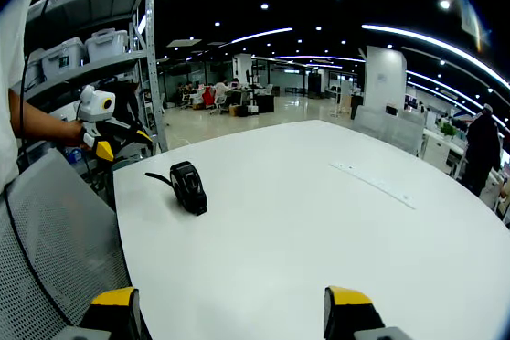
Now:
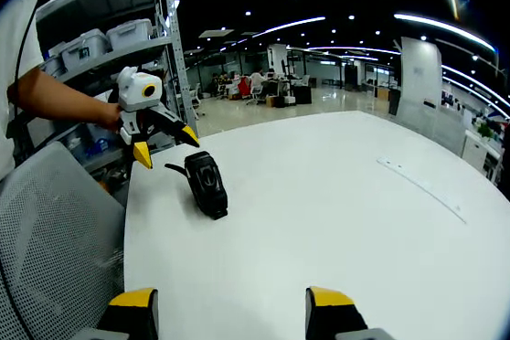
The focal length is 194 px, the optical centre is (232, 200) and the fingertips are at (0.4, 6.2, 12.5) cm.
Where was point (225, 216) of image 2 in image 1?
[205, 212]
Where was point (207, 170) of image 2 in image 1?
[190, 176]
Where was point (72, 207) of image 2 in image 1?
[71, 212]
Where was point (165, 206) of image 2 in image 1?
[151, 208]
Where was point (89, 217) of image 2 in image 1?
[86, 220]
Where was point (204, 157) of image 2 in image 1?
[187, 166]
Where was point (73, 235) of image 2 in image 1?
[74, 236]
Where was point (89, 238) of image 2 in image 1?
[88, 238]
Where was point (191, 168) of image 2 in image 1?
[177, 175]
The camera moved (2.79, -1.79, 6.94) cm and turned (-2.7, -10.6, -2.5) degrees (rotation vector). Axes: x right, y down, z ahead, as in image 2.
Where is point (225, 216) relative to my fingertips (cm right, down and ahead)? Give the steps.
Same point in image 1: (205, 212)
Lens distortion: small
Corrected for the turn = (205, 212) rotated by (2.7, 10.6, 2.5) degrees = (241, 202)
Shift in x = 241 - 225 = 16 px
Pixels from centre = 241 - 232 = 9 px
Depth = (focal length * move right - pixels from centre * move ahead) / shift = (194 * 2.79 - 9 * 6.94) / 16 = (541.26 - 62.46) / 16 = 478.8 / 16 = 29.9 cm
Right of the camera = (x - centre x) * depth / focal length = (225 - 232) * 29.9 / 194 = -1.1 cm
Down from the camera = (y - centre y) * depth / focal length = (216 - 200) * 29.9 / 194 = 2.5 cm
From the fingertips = (right, down, depth) - fingertips = (-1.1, 2.5, 29.9) - (0.4, 6.2, 12.5) = (-1.5, -3.7, 17.4) cm
Between the fingers? no
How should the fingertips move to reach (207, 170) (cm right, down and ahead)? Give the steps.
Same point in image 1: (190, 176)
Lens distortion: small
Corrected for the turn = (190, 176) rotated by (2.7, 10.6, 2.5) degrees = (228, 166)
Shift in x = 228 - 207 = 21 px
Pixels from centre = 228 - 232 = -4 px
Depth = (focal length * move right - pixels from centre * move ahead) / shift = (194 * 2.79 - (-4) * 6.94) / 21 = (541.26 - (-27.76)) / 21 = 569.02 / 21 = 27.1 cm
Right of the camera ~ -3.7 cm
Down from the camera ~ -4.2 cm
From the fingertips = (right, down, depth) - fingertips = (-3.7, -4.2, 27.1) - (0.4, 6.2, 12.5) = (-4.1, -10.4, 14.6) cm
Between the fingers? no
